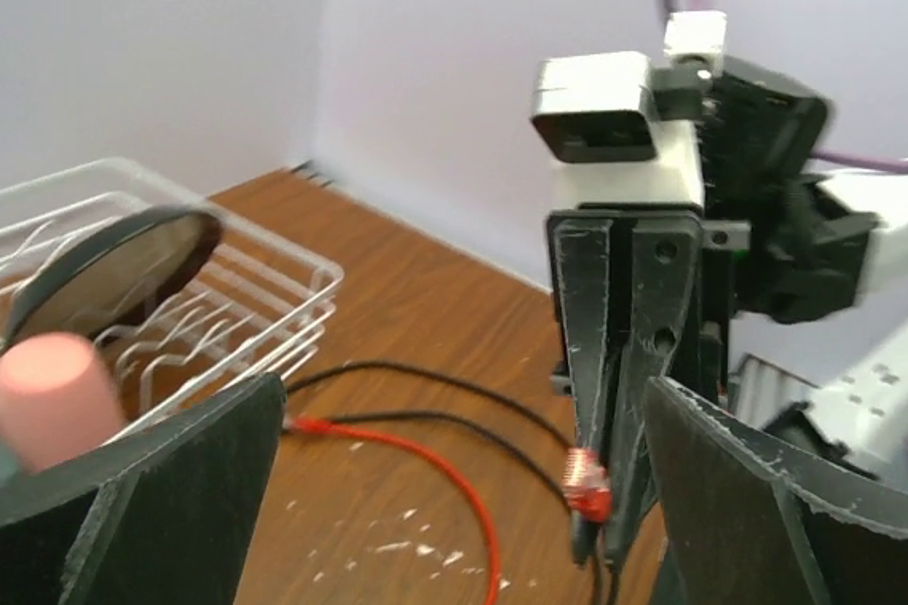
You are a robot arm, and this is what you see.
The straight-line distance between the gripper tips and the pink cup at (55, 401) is 381 millimeters.
